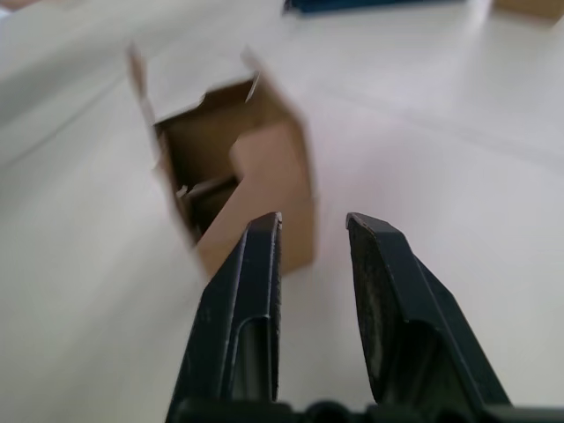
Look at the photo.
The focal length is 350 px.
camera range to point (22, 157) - 330 mm
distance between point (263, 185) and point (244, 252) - 71 mm
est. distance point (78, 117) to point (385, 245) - 383 mm
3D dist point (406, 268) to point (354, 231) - 25 mm
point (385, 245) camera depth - 73 mm
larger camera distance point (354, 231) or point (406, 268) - point (354, 231)
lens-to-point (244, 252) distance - 72 mm
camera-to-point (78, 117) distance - 357 mm
